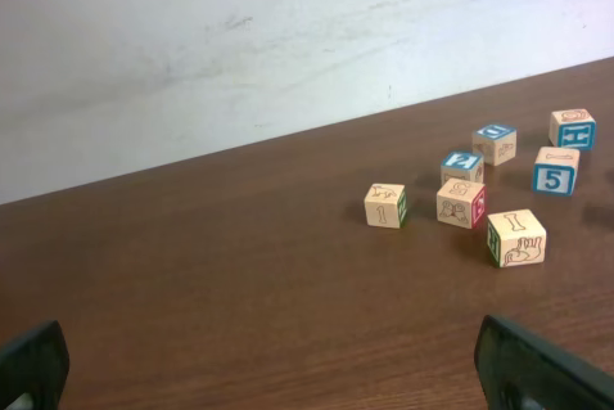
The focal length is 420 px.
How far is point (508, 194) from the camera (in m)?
0.39
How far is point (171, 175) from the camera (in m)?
0.61
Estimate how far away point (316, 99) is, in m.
0.60
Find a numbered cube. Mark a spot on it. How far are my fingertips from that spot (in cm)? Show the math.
Where the fingertips would meet: at (270, 340), depth ≈ 9.5 cm
Numbered cube: at (518, 235), depth ≈ 29.8 cm
Ahead = object depth − fingertip depth = 29.8 − 9.5 = 20.3 cm
Right of the fingertips ≈ 17.7 cm
Down from the fingertips ≈ -0.3 cm
Total distance = √(ahead² + right² + down²) = √(20.3² + 17.7² + (-0.3)²) = 26.9 cm
